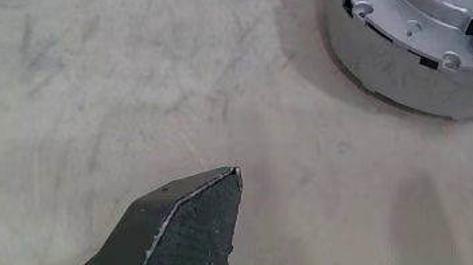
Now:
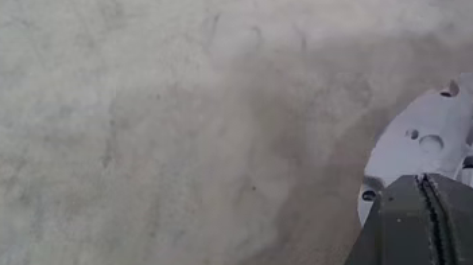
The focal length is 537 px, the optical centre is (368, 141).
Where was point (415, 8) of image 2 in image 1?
out of view
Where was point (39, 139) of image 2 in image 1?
out of view
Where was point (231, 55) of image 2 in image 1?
out of view
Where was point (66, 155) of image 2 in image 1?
out of view
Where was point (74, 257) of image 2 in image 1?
out of view
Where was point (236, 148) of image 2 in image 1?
out of view
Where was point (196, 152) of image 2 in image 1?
out of view
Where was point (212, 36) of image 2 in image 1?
out of view
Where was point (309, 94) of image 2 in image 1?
out of view
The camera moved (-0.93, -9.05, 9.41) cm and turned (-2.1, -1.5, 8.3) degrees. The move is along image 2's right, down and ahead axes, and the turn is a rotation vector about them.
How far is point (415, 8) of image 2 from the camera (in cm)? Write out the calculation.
In image 1: out of view, so can't triangulate
Depth by eye: about 18.9 cm
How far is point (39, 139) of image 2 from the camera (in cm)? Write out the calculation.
In image 1: out of view, so can't triangulate
Depth by eye: about 13.8 cm
